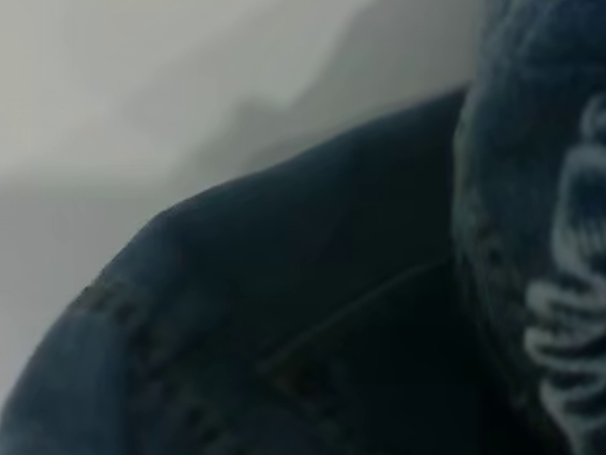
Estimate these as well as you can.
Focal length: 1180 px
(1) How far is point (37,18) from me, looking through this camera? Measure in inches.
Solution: 11.5
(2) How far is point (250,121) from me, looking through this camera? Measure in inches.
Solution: 11.6
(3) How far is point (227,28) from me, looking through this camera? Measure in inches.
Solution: 11.8
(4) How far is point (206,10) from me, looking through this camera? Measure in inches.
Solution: 11.8
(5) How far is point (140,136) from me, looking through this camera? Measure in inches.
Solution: 11.5
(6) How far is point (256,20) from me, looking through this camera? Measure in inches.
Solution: 11.8
